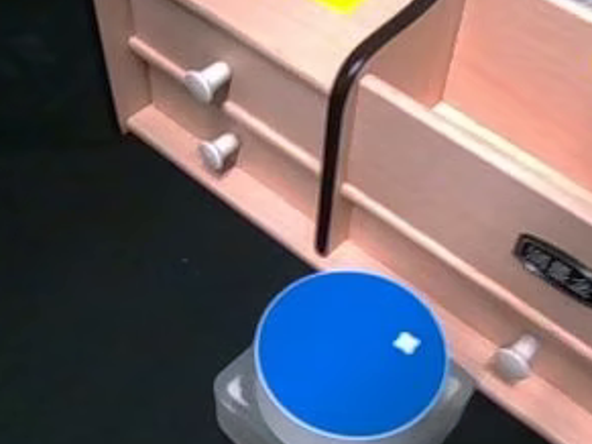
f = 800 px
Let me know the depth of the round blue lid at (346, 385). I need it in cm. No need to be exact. Its depth is about 21 cm.
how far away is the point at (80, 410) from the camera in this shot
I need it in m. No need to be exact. It's roughly 0.26 m from the lens.
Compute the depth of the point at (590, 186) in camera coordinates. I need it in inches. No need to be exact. The depth is 11 in.
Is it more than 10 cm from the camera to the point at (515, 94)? yes
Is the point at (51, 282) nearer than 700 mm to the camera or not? yes
